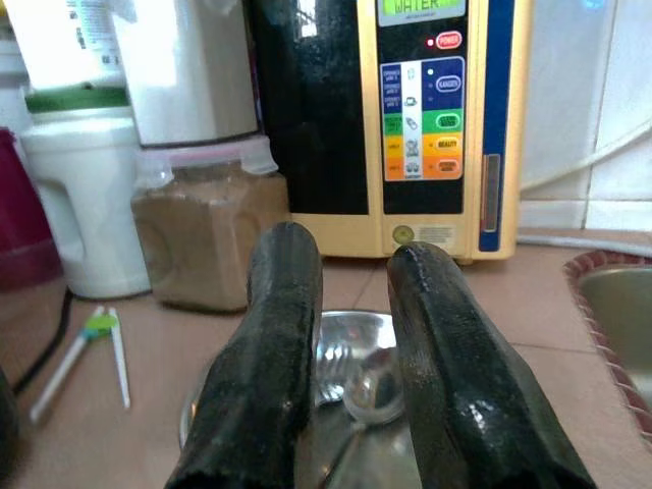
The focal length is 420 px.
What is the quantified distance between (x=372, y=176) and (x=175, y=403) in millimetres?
247

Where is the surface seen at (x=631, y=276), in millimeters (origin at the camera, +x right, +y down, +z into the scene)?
(308, 33, 409)

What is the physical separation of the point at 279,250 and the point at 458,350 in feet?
0.14

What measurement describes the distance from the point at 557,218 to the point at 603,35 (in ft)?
0.67

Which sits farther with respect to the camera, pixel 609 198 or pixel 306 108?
pixel 609 198

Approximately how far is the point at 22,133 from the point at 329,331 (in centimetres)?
32.9

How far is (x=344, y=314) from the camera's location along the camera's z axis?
29.8cm

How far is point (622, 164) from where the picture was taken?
18.22 inches

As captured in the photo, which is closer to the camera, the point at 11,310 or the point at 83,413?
the point at 83,413

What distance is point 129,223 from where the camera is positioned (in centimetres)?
38.0

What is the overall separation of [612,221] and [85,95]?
57.8cm

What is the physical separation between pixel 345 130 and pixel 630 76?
1.069 feet

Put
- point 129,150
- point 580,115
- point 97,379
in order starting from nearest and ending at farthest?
point 97,379
point 129,150
point 580,115

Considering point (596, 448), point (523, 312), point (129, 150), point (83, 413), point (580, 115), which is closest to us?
point (596, 448)

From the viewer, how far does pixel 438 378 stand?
6.2 cm

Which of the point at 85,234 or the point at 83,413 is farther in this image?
the point at 85,234

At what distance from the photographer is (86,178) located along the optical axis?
365 mm

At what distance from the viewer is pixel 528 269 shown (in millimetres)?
402

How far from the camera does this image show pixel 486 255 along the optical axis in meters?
0.38

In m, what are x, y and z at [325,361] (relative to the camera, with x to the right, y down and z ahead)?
(-0.001, 0.078, 0.273)

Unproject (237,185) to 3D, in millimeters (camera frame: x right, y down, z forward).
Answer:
(-72, -47, 334)

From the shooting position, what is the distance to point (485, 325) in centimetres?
6.7

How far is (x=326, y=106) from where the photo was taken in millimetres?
373
